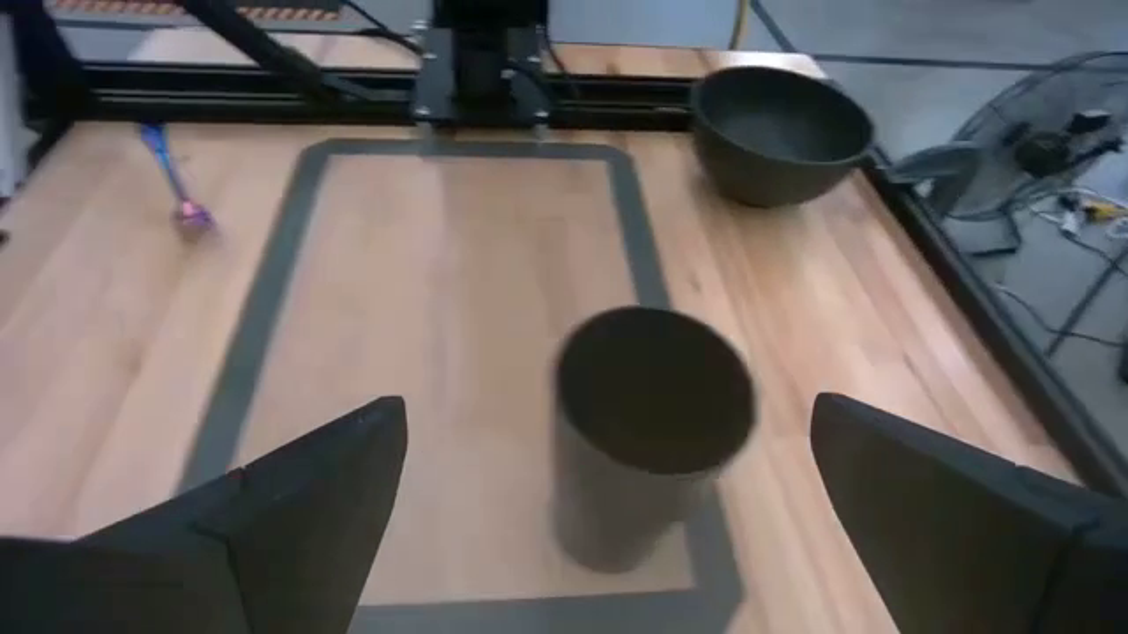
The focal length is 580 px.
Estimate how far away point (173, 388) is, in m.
0.339
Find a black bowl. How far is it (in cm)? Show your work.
Pixel: (779, 127)
Endpoints: (695, 136), (873, 136)
Apparent size = 873 - 695 = 178 px
Physical size ≈ 14.5 cm
Distance from the camera = focal length × physical size / apparent size = 580 × 14.5 / 178 = 47.2 cm
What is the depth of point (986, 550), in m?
0.069
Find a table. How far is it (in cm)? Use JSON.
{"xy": [476, 405], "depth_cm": 34.8}
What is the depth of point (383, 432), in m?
0.095
